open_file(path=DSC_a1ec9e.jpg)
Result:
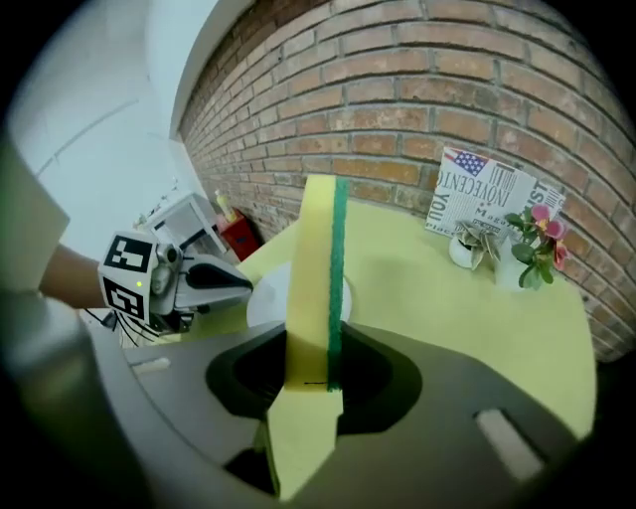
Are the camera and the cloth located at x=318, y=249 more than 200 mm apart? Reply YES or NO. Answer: NO
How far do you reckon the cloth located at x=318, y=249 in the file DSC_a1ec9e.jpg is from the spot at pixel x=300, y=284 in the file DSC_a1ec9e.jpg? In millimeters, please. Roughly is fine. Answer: Close to 26 mm.
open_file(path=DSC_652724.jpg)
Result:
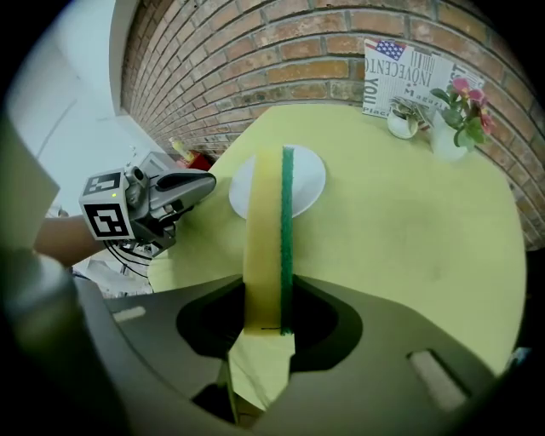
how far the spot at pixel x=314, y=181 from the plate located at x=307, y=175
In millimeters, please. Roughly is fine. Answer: It comes to 17 mm.
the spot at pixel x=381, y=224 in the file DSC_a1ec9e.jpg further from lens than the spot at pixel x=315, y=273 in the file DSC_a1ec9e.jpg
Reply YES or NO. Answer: YES
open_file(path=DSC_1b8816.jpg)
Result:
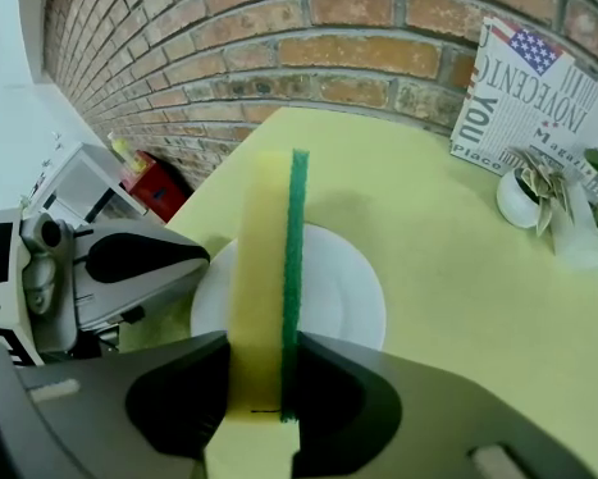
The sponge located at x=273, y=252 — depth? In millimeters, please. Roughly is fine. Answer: Roughly 100 mm from the viewpoint.
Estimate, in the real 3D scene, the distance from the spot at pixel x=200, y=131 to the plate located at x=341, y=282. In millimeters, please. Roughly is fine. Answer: Just about 601 mm.
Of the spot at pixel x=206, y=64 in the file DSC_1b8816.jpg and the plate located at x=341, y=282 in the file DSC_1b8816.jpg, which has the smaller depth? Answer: The plate located at x=341, y=282 in the file DSC_1b8816.jpg.
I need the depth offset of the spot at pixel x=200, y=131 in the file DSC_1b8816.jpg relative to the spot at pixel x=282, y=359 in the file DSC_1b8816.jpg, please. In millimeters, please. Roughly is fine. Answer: Around 416 mm, I think.
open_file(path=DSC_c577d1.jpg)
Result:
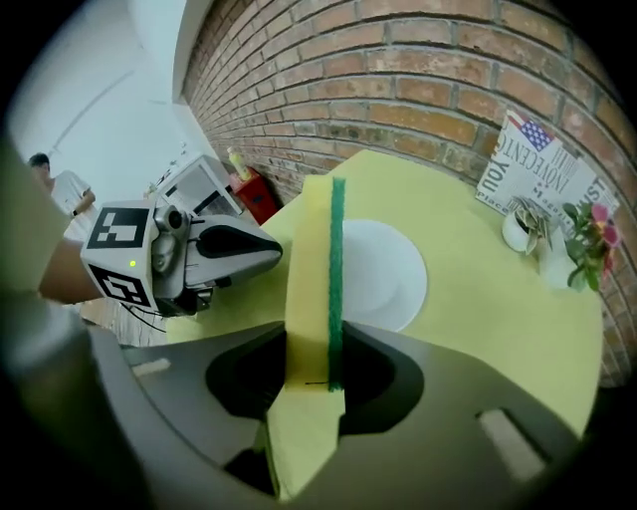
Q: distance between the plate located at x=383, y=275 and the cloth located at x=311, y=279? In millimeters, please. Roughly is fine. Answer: They're about 110 mm apart.
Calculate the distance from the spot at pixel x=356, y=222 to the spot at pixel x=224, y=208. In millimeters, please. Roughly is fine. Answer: Somewhere around 2101 mm.
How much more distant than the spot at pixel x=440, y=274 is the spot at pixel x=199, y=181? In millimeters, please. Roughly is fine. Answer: The spot at pixel x=199, y=181 is farther by 1514 mm.
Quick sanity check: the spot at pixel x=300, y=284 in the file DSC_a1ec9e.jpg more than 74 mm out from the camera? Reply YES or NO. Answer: YES
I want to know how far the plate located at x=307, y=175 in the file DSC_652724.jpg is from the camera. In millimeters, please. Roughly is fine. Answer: Somewhere near 182 mm.
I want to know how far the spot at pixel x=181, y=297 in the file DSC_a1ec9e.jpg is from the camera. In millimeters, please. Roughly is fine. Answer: I'd estimate 144 mm.
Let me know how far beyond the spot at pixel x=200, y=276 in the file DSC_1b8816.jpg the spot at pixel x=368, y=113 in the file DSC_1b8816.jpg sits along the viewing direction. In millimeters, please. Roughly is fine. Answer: About 129 mm further away.
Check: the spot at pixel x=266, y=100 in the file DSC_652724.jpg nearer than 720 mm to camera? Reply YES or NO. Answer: YES
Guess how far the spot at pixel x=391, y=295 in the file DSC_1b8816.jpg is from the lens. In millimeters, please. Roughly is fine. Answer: The camera is 149 mm from the spot at pixel x=391, y=295 in the file DSC_1b8816.jpg.
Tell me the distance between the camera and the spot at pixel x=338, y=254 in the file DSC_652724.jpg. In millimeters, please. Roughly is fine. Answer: That's 132 mm.
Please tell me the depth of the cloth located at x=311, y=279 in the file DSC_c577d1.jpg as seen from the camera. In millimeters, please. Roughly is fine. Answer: Roughly 95 mm.
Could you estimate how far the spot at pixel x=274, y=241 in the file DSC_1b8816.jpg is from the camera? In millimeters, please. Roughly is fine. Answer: Approximately 102 mm.
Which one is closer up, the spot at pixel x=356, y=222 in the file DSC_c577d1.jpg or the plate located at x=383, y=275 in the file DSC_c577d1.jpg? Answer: The plate located at x=383, y=275 in the file DSC_c577d1.jpg, it seems.
